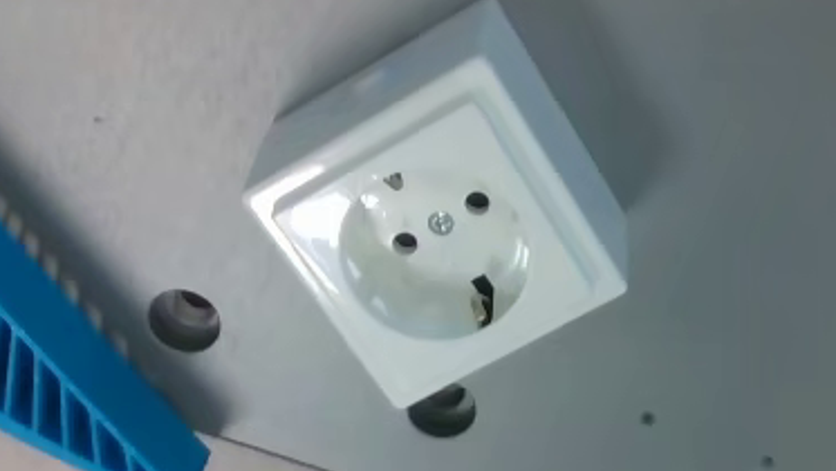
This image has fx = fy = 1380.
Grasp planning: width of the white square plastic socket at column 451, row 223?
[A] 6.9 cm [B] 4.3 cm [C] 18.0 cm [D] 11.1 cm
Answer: A
